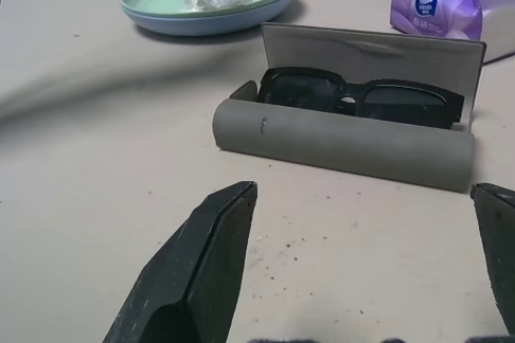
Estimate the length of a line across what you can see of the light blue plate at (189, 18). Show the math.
True span ≈ 14.9 cm
Endpoints: (136, 24), (284, 9)
Span in the image = √((284 − 136)² + (24 − 9)²) = 149 px
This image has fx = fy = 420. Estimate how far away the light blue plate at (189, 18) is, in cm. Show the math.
Depth = focal length × true span ÷ span in the image = 420 × 14.9 ÷ 149 = 42.0 cm
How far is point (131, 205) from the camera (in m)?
0.216
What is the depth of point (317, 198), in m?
0.219
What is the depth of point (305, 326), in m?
0.159
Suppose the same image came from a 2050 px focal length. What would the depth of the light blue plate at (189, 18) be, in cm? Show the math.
Depth = focal length × true span ÷ span in the image = 2050 × 14.9 ÷ 149 = 205.0 cm
